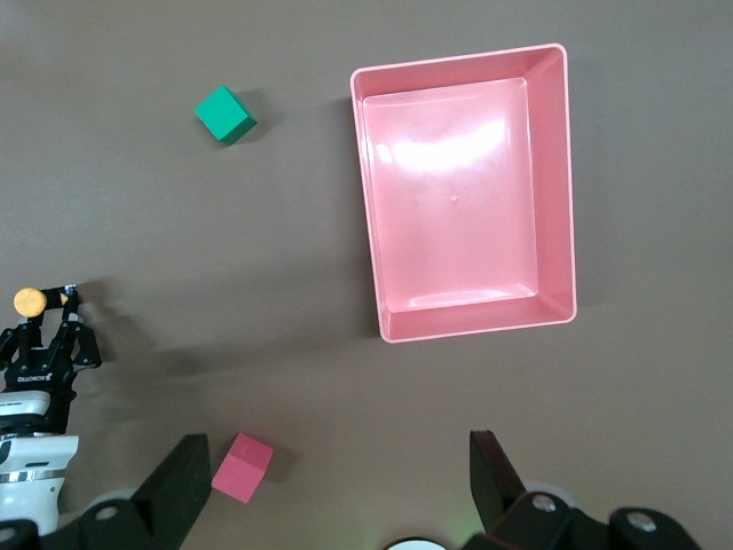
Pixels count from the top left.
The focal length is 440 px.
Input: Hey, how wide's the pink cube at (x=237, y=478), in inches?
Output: approximately 2.4 in
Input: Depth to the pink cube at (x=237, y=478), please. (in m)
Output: approximately 0.630 m
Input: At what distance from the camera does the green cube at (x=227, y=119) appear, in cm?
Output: approximately 54.8 cm
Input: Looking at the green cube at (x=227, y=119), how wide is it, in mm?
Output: approximately 52 mm
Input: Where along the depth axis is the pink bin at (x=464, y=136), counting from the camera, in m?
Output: approximately 0.596 m
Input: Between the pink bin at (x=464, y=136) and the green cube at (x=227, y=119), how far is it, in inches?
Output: approximately 12.1 in
